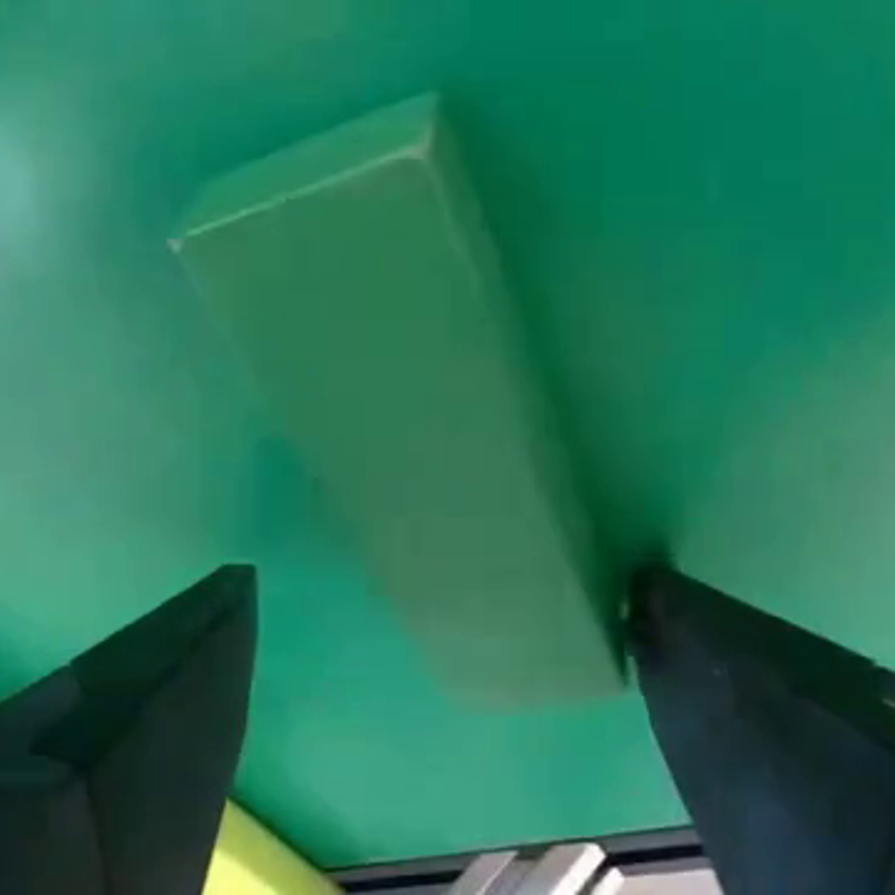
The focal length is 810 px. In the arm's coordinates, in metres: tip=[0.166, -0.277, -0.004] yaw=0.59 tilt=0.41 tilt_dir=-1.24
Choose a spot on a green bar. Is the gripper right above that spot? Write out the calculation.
Green bar: at (403, 396)
Spot straight below the gripper: (447, 595)
Gap right in the picture ~ -0.006 m
Gap up in the picture ~ 0.040 m
Picture right, in the arm's axes = (cos(yaw), sin(yaw)) = (cos(0.59), sin(0.59)) = (0.831, 0.556)
Picture up, in the arm's axes = (-sin(yaw), cos(yaw)) = (-0.556, 0.831)
Move = gap right * picture right + gap up * picture up = -0.006 * (0.831, 0.556) + 0.040 * (-0.556, 0.831) = (-0.027, 0.030) m
Target = tip + move = (0.166, -0.277) + (-0.027, 0.030) = (0.139, -0.247) m
Distance to move = sqrt((-0.027)**2 + 0.030**2) = 0.040 m
Lined up (within 0.02 m)? 0.040 >= 0.02, so no
